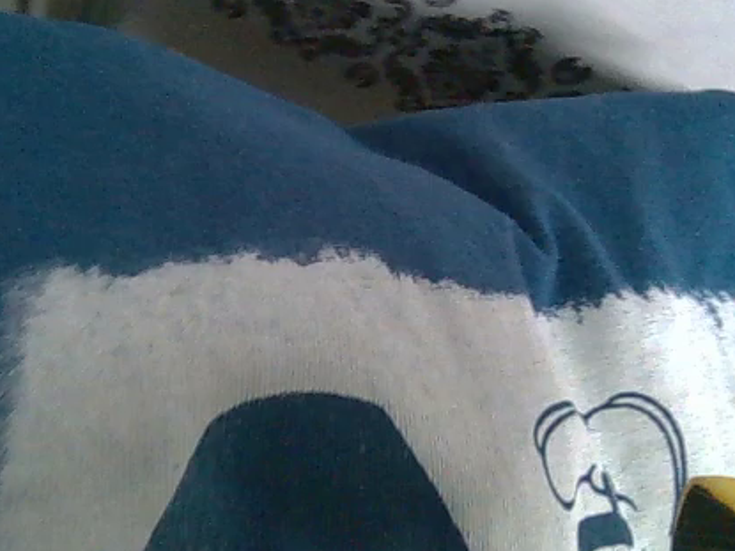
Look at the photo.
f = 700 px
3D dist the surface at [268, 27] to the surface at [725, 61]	16.4 cm.
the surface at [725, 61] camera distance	24.1 cm.
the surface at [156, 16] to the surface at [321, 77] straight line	7.1 cm.
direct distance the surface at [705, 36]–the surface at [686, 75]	1.9 cm.
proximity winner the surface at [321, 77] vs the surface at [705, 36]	The surface at [705, 36].
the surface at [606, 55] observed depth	24.9 cm.
